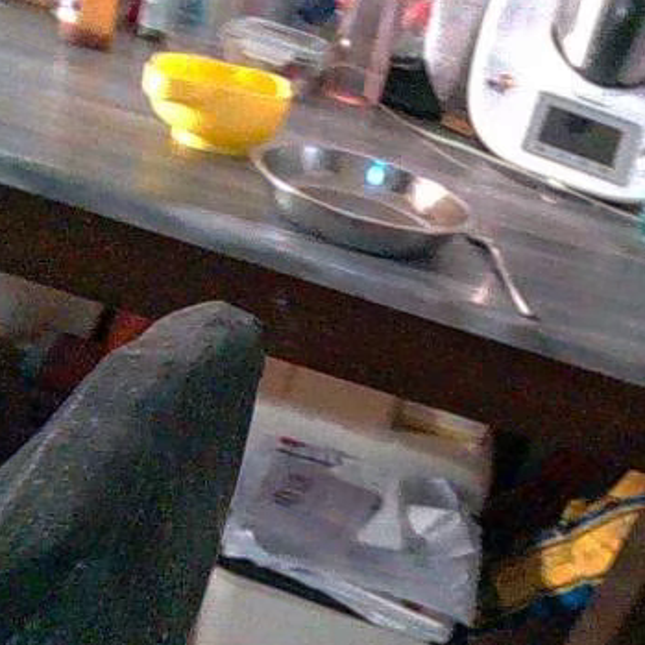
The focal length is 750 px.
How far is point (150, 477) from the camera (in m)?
0.07
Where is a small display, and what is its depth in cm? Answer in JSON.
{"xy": [568, 132], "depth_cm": 86.2}
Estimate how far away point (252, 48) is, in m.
0.81
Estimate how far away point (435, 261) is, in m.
0.52
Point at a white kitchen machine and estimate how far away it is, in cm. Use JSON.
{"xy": [601, 36], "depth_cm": 85.3}
